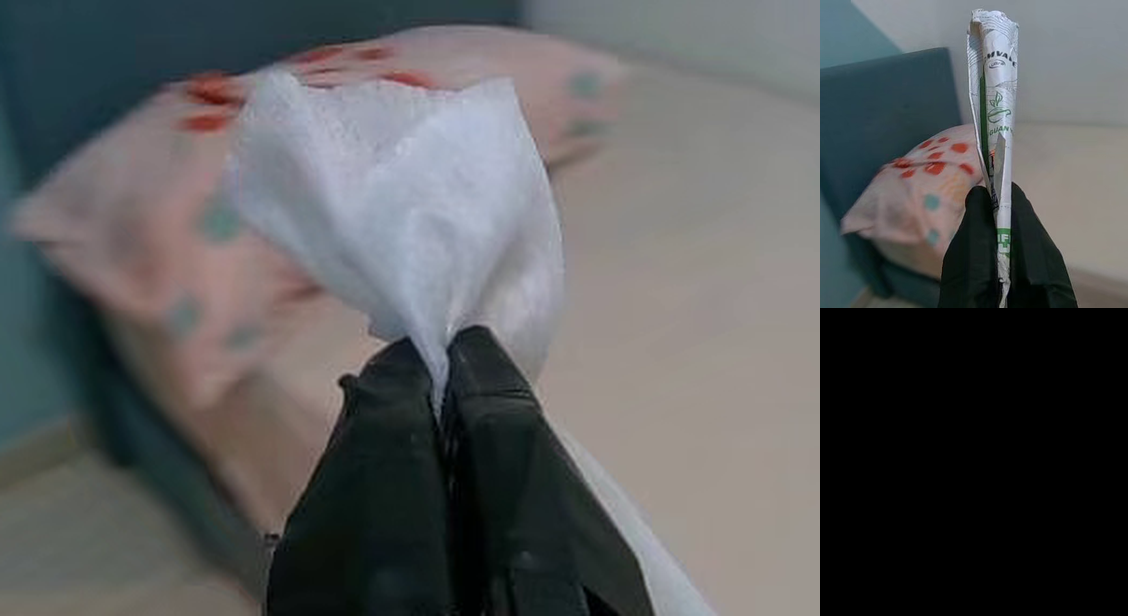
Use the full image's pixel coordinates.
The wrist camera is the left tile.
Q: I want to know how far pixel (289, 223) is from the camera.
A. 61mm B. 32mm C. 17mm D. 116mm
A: D
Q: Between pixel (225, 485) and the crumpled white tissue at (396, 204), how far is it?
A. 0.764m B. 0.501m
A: A
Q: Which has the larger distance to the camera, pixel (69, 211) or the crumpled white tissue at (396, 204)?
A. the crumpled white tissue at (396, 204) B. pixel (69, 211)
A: B
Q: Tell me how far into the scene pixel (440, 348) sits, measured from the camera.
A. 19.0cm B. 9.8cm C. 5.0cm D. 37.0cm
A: B
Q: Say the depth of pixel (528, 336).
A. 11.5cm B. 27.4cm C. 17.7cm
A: A
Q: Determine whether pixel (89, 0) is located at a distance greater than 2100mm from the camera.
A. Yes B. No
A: B
